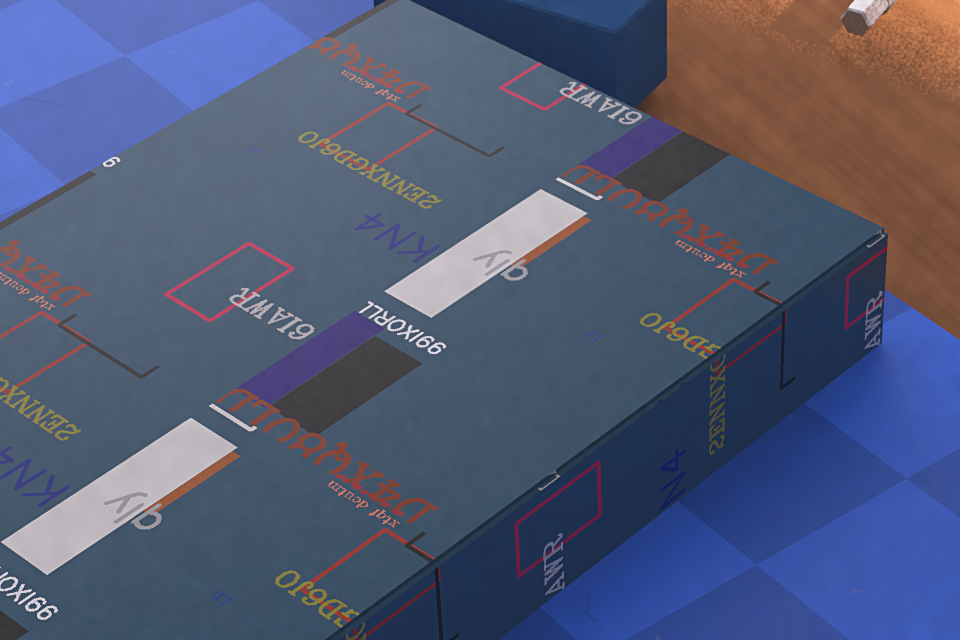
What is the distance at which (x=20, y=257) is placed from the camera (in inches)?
20.98

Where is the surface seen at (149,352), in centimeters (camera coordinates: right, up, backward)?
(-6.0, -0.6, -50.8)

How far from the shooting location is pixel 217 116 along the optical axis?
56.8 centimetres

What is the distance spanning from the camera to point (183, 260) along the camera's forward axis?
530mm

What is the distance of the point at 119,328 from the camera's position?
51.4 centimetres

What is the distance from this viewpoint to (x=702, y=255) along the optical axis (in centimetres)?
52.4

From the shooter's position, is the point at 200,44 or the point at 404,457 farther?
the point at 200,44

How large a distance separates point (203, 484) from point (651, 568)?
0.081 m

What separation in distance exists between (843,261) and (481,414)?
0.079 metres

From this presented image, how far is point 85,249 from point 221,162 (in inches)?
1.42

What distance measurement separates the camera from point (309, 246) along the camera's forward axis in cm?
53.2

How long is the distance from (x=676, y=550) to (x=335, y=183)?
4.06 inches

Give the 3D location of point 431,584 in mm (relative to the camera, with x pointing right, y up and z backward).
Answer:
(-8, -43, -463)

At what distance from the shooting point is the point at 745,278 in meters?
0.518

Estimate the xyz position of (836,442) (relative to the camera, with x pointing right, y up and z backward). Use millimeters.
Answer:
(66, -23, -522)

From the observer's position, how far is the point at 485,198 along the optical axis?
1.776 ft

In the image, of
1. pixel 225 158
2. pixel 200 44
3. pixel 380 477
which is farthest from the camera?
pixel 200 44

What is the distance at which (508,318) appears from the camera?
0.512 m

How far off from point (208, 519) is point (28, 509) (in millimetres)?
31

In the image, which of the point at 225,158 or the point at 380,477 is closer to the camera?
the point at 380,477

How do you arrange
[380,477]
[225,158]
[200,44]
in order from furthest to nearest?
1. [200,44]
2. [225,158]
3. [380,477]

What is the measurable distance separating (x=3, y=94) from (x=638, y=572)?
20.9 centimetres

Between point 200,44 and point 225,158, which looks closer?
point 225,158
